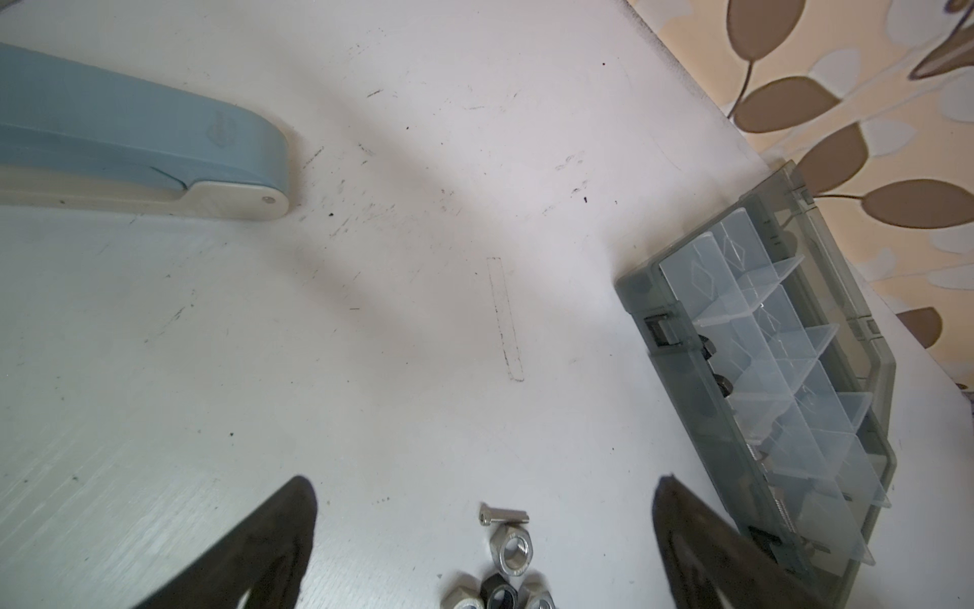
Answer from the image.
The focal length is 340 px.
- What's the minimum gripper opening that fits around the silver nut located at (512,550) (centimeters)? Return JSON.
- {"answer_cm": 2.7}
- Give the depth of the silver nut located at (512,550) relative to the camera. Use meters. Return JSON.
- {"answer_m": 0.215}
